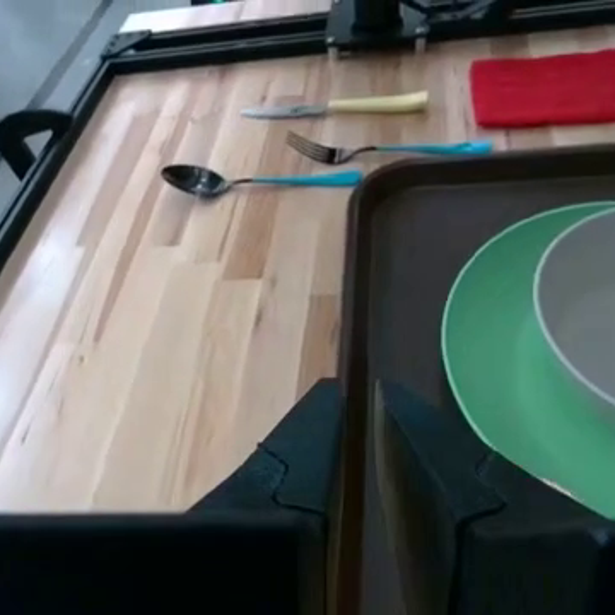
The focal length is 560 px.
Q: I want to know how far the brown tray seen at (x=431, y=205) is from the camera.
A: 52 cm
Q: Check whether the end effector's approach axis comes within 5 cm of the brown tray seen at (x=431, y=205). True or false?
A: false
